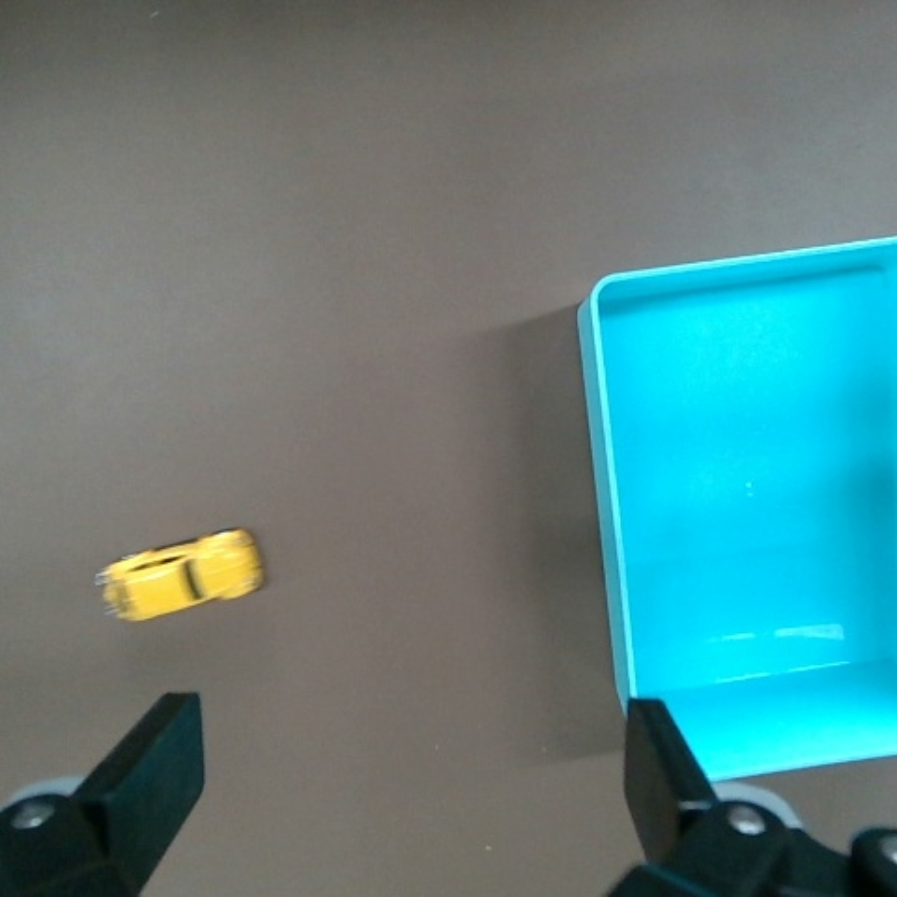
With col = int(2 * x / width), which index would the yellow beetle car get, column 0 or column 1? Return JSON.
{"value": "column 0"}
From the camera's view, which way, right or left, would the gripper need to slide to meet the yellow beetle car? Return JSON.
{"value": "left"}
